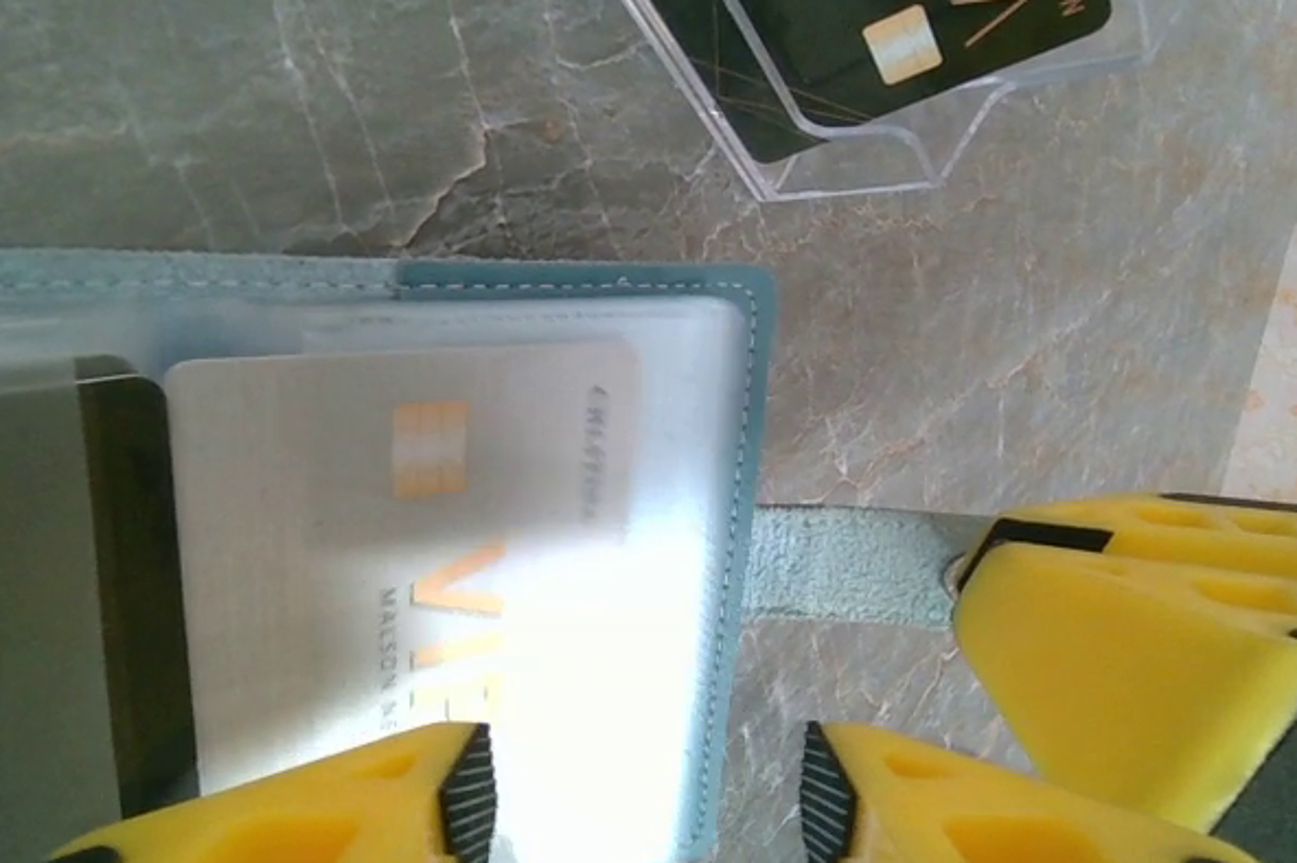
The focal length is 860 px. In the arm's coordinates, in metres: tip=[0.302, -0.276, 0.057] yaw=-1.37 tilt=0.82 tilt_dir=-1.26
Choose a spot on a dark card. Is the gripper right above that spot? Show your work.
Dark card: at (33, 572)
Where the gripper would land: (492, 660)
Gap right in the image ~ -0.043 m
Gap up in the image ~ 0.029 m
Image right, in the arm's axes = (cos(yaw), sin(yaw)) = (cos(-1.37), sin(-1.37)) = (0.199, -0.980)
Image up, in the arm's axes = (-sin(yaw), cos(yaw)) = (0.980, 0.199)
Move = gap right * image right + gap up * image up = -0.043 * (0.199, -0.980) + 0.029 * (0.980, 0.199) = (0.020, 0.048) m
Goal = tip + move = (0.302, -0.276) + (0.020, 0.048) = (0.322, -0.228) m
Length of the move = sqrt(0.020**2 + 0.048**2) = 0.052 m
Lined up (within 0.02 m)? 0.052 >= 0.02, so no
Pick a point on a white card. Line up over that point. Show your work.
White card: at (384, 553)
Where the gripper would land: (492, 660)
Gap right in the image ~ -0.011 m
Gap up in the image ~ 0.020 m
Image right, in the arm's axes = (cos(yaw), sin(yaw)) = (cos(-1.37), sin(-1.37)) = (0.199, -0.980)
Image up, in the arm's axes = (-sin(yaw), cos(yaw)) = (0.980, 0.199)
Move = gap right * image right + gap up * image up = -0.011 * (0.199, -0.980) + 0.020 * (0.980, 0.199) = (0.017, 0.015) m
Goal = tip + move = (0.302, -0.276) + (0.017, 0.015) = (0.319, -0.261) m
Length of the move = sqrt(0.017**2 + 0.015**2) = 0.023 m
Already lined up (within 0.02 m)? 0.023 >= 0.02, so no
